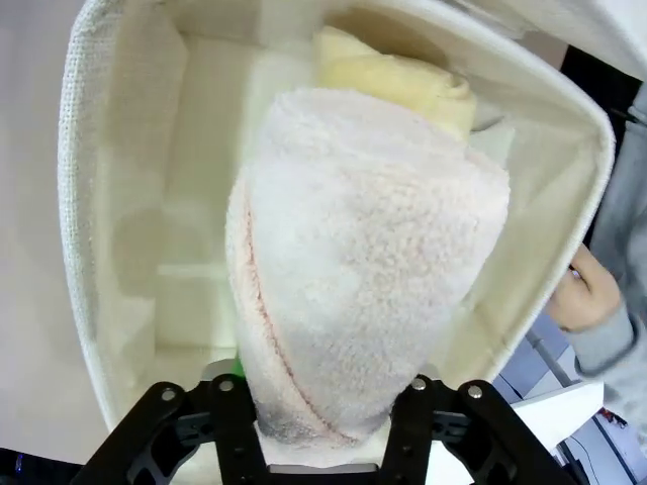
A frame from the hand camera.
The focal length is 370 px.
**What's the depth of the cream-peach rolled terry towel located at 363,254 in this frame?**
Approx. 83 mm.

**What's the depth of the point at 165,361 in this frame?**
Approx. 256 mm.

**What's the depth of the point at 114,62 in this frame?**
Approx. 87 mm.

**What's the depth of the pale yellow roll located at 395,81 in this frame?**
Approx. 140 mm.

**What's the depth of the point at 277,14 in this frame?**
Approx. 152 mm.

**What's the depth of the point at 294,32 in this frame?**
Approx. 166 mm.

